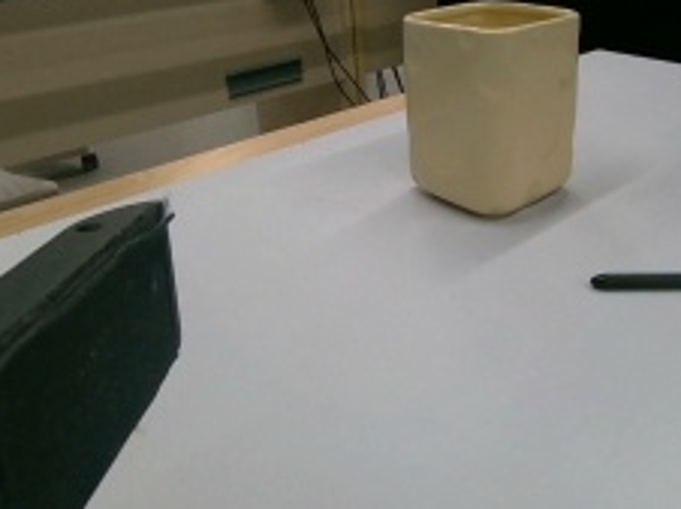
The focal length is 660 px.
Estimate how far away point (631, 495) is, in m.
0.204
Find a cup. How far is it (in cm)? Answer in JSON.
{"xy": [492, 100], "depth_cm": 34.2}
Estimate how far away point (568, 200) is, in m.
0.397
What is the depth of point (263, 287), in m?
0.323
